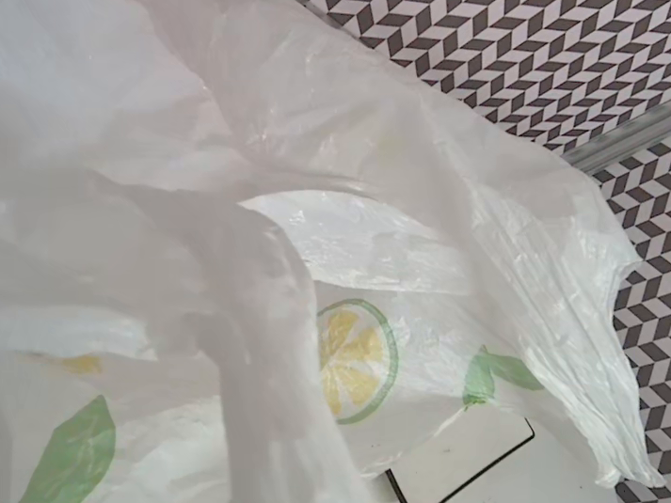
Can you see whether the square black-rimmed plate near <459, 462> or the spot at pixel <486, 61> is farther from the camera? the spot at pixel <486, 61>
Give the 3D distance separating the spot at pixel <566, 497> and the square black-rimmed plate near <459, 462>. 185 mm
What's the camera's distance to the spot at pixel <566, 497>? 663 mm
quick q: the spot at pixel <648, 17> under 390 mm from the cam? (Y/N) N
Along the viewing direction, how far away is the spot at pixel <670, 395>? 792 mm
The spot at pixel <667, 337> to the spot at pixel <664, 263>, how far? 89 mm
